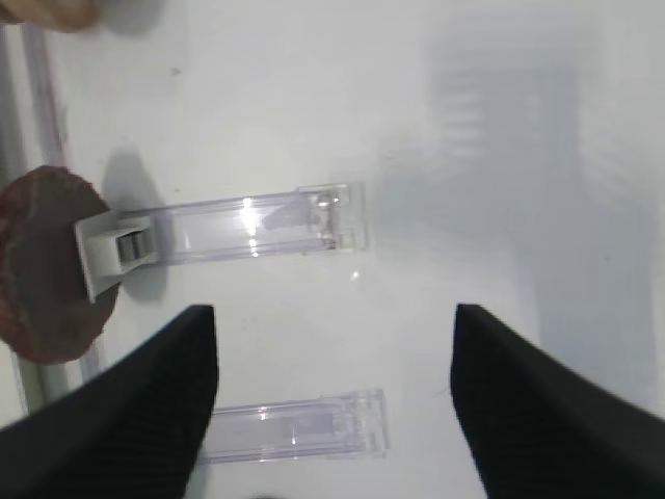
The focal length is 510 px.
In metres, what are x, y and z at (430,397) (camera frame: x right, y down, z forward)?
(0.056, 0.097, 0.301)

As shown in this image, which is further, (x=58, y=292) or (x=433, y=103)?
(x=433, y=103)

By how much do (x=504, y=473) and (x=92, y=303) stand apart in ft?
0.735

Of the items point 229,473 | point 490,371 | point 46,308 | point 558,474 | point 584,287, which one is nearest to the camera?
point 558,474

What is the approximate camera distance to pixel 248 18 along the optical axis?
26.7cm

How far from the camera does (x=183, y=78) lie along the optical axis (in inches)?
10.85

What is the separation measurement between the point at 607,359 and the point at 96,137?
31.3cm

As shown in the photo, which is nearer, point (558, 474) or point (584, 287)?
point (558, 474)

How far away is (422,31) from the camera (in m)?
0.263

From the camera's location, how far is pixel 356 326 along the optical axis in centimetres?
29.5

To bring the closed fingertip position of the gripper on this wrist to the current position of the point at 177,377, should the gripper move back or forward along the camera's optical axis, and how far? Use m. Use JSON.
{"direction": "back", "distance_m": 0.028}

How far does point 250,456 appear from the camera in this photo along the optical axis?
314 millimetres

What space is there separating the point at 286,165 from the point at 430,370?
14.5 centimetres

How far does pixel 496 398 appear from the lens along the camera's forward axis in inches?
3.73

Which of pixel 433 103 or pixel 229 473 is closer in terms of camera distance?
pixel 433 103

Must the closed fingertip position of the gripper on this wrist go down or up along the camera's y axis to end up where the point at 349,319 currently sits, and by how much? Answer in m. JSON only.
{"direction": "down", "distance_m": 0.025}

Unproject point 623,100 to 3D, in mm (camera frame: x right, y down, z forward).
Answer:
(149, -69, 264)

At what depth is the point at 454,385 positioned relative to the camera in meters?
0.120

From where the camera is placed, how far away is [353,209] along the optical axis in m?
0.283

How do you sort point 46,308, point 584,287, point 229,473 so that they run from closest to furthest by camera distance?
1. point 46,308
2. point 584,287
3. point 229,473

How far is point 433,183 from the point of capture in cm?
27.8

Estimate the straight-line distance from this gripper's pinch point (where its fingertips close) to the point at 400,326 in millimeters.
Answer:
178

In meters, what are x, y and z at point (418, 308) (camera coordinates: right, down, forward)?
(0.047, 0.043, 0.291)

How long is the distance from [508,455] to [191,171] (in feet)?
0.775

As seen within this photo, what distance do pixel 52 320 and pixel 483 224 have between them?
0.218 metres

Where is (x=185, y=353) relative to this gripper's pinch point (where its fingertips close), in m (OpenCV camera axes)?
(-0.028, -0.002, -0.025)

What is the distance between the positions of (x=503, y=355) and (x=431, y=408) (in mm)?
226
